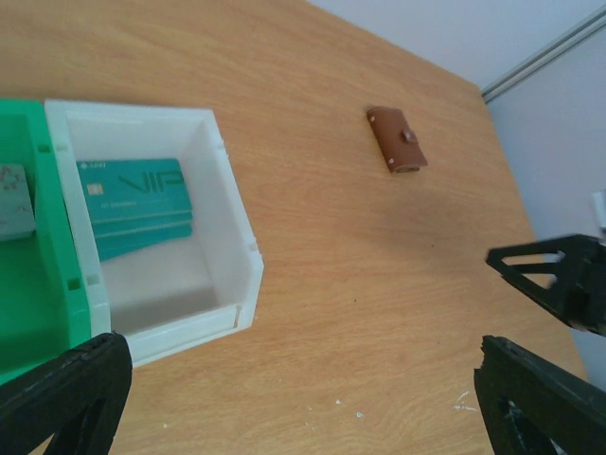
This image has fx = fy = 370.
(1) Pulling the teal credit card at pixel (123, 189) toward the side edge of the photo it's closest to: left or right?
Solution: left
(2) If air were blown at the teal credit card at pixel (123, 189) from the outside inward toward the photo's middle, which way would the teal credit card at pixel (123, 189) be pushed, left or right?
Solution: right
